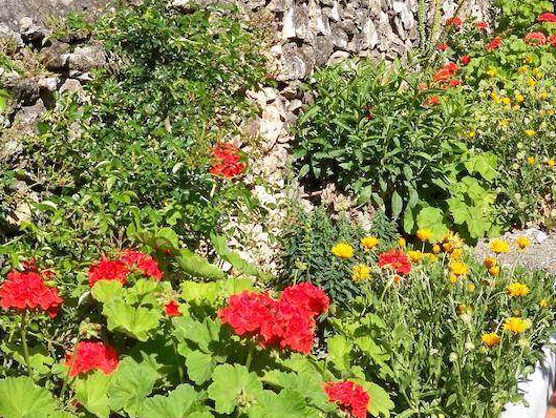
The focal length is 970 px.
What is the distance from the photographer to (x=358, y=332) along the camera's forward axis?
3.56 meters

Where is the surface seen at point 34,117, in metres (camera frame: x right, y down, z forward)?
(-0.95, -0.36, 3.74)

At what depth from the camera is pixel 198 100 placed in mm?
4038

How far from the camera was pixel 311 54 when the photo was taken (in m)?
5.76

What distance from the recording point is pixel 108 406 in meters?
2.72

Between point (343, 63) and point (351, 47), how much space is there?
0.47 m

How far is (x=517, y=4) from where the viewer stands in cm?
963

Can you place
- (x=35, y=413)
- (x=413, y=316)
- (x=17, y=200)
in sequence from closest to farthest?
(x=35, y=413)
(x=17, y=200)
(x=413, y=316)

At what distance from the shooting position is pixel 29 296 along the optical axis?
8.94 feet

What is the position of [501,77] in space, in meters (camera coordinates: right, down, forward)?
(1.60, -0.94, 6.90)

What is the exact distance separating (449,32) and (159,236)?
5.57 m

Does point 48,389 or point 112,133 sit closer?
point 48,389

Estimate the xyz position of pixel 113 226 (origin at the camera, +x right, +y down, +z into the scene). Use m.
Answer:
(-0.58, 0.06, 3.39)

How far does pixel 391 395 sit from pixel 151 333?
106 centimetres

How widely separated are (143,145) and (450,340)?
1358 millimetres

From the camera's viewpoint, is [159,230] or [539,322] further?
[539,322]

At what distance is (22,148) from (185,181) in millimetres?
624

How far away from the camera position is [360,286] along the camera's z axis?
426 cm

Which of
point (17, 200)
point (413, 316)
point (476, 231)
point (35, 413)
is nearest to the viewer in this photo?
point (35, 413)

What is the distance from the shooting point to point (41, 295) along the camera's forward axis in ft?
8.97

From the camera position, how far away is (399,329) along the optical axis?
3.54m

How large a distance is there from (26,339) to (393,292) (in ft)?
4.85

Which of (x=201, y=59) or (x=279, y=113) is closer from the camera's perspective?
(x=201, y=59)
